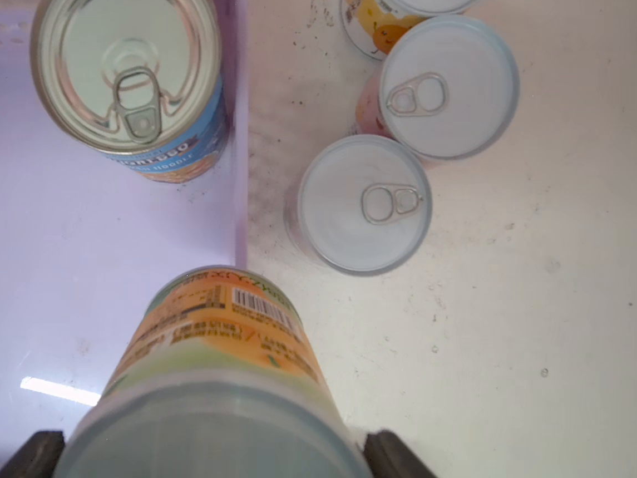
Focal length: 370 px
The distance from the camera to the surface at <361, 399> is 29.4 centimetres.
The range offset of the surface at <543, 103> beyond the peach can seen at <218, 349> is 23.3 centimetres.
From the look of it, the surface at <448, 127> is 23.8 centimetres from the camera.
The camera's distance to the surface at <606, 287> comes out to 32.9 centimetres.
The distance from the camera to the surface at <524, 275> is 31.7 centimetres.
